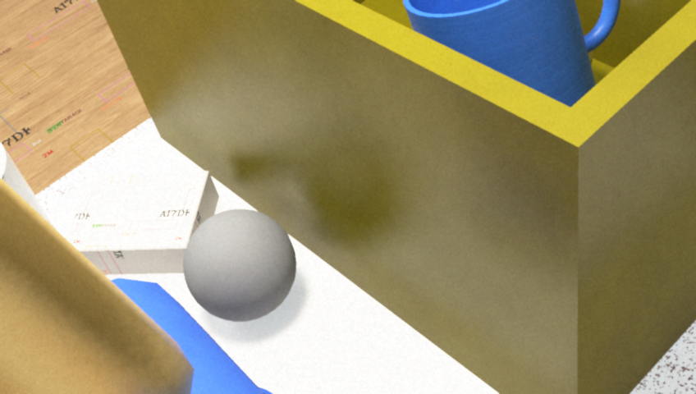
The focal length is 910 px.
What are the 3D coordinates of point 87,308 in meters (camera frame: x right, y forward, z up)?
(-0.087, 0.304, -0.037)

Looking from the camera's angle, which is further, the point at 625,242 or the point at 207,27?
the point at 207,27

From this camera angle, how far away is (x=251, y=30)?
1.442ft

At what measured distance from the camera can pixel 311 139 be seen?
46.8 cm

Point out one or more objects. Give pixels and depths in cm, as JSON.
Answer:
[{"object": "box", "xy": [141, 220], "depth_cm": 59.0}]

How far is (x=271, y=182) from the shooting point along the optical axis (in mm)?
557

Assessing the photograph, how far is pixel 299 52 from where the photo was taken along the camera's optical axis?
16.31 inches

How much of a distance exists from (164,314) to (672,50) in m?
0.239

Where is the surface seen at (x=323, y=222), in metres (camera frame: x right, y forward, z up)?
(-0.014, 0.530, -0.015)

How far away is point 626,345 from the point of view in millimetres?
436

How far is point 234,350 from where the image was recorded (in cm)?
54.2

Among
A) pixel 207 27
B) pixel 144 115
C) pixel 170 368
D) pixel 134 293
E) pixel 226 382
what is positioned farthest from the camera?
pixel 144 115

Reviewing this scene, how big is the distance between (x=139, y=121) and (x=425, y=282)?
136.3 cm

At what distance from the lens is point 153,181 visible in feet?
2.010

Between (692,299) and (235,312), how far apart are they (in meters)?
0.248

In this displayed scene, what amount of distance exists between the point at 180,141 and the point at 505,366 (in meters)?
0.301

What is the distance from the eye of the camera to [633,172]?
1.127 feet
